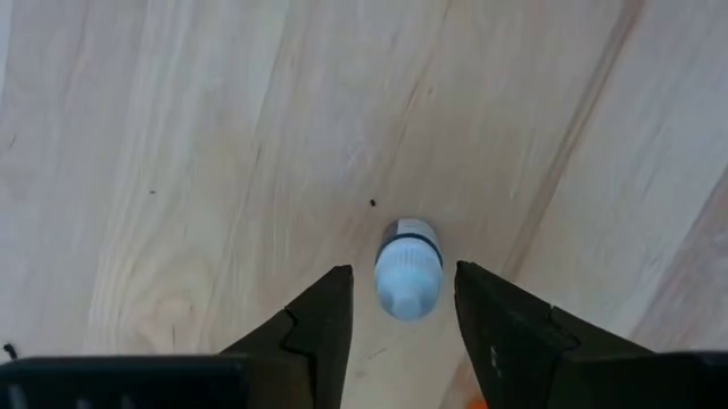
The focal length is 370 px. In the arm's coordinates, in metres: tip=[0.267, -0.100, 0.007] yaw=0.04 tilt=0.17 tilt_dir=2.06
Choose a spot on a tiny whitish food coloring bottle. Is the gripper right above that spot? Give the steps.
Tiny whitish food coloring bottle: at (406, 252)
Spot straight below the gripper: (401, 272)
Error right in the image ~ 0.001 m
Error up in the image ~ 0.009 m
Image right, in the arm's axes = (cos(yaw), sin(yaw)) = (cos(0.04), sin(0.04)) = (0.999, 0.040)
Image up, in the arm's axes = (-sin(yaw), cos(yaw)) = (-0.040, 0.999)
Move = error right * image right + error up * image up = 0.001 * (0.999, 0.040) + 0.009 * (-0.040, 0.999) = (0.001, 0.009) m
Target = tip + move = (0.267, -0.100) + (0.001, 0.009) = (0.268, -0.091) m
Distance to move = sqrt(0.001**2 + 0.009**2) = 0.009 m
Lined up (within 0.02 m)? 0.009 < 0.02, so yes
